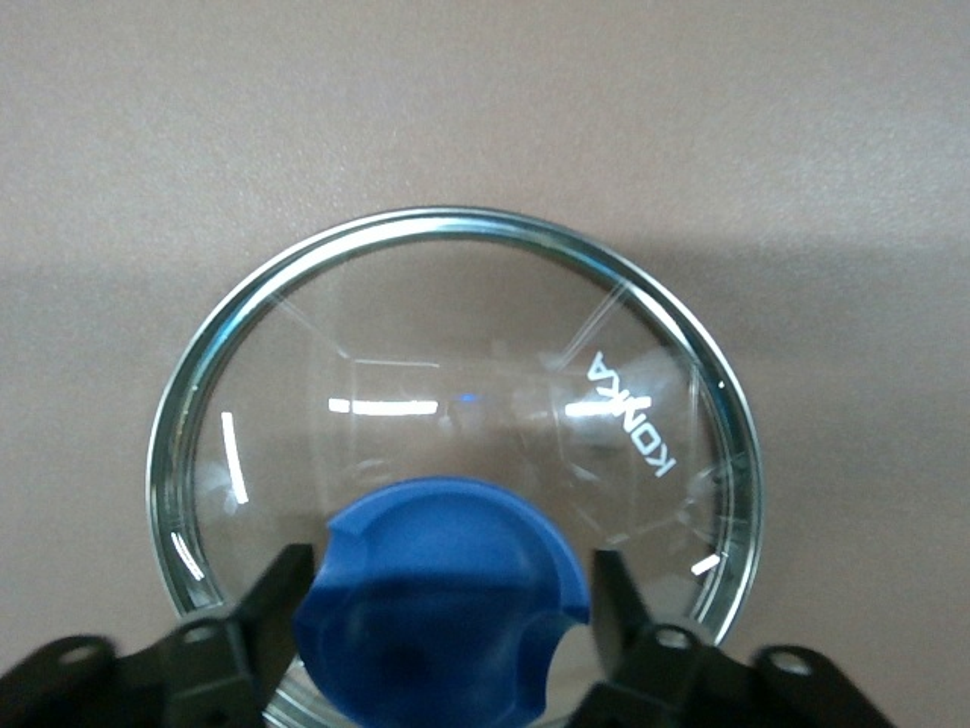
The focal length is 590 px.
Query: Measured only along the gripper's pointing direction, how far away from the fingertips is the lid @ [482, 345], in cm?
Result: 0.5cm more.
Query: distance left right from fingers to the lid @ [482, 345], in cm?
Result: It's 0.8cm to the right.
